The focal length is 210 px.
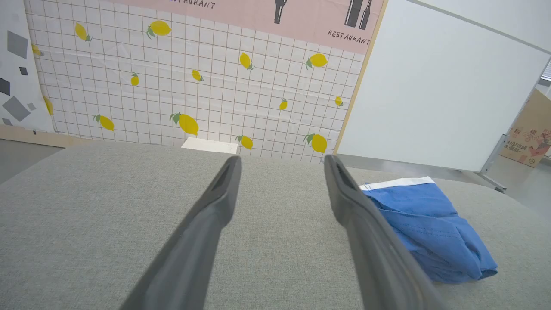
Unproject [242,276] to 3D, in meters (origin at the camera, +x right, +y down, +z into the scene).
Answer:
(-0.032, 0.133, 0.210)

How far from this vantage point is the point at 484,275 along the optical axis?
0.742 feet

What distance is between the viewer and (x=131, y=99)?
84.3 centimetres

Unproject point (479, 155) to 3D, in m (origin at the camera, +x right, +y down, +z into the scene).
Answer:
(1.301, 0.057, 1.279)

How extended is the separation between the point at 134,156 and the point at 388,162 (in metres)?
1.291

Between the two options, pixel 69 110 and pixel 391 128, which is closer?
pixel 69 110

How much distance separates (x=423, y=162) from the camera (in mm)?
1274

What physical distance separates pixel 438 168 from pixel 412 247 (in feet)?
4.595

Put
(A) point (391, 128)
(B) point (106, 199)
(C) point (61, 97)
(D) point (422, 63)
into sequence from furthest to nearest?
(A) point (391, 128)
(D) point (422, 63)
(C) point (61, 97)
(B) point (106, 199)

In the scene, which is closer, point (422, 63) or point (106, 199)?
point (106, 199)

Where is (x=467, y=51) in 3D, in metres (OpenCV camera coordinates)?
(0.950, -0.466, 0.989)

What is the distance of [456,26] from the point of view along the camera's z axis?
932 millimetres

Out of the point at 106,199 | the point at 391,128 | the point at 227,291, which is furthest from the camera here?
the point at 391,128

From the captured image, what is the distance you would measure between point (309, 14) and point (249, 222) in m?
0.773

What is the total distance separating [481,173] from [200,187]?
5.774ft

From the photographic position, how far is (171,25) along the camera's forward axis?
0.733m

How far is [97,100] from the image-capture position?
0.835 m

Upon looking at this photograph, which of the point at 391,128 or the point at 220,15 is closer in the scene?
the point at 220,15

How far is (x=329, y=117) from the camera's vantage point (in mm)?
935

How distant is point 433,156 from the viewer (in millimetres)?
1257

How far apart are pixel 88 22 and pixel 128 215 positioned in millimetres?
838

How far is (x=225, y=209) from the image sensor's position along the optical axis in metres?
0.080

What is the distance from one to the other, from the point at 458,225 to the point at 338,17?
77.7 cm
